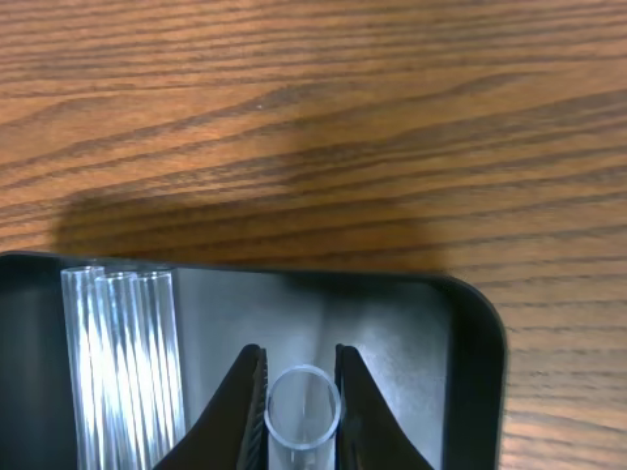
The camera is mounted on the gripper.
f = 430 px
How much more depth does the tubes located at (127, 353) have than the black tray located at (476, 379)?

35 mm

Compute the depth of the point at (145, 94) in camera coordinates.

184 mm

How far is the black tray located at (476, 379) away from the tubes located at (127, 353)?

142 mm

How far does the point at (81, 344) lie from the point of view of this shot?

185 mm

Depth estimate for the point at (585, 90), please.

153 mm

